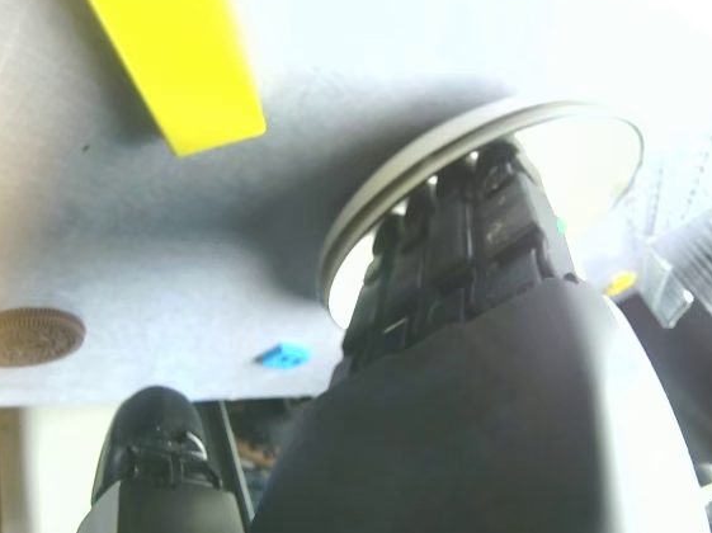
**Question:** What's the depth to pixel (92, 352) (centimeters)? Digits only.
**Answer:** 24.1

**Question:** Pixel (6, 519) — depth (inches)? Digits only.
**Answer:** 18.7

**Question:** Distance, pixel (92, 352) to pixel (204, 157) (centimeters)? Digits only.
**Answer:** 15.2

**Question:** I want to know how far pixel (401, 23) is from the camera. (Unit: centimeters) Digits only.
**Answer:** 14.8

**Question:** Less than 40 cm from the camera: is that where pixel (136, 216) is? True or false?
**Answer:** True.

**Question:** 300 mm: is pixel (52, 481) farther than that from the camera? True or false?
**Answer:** True.

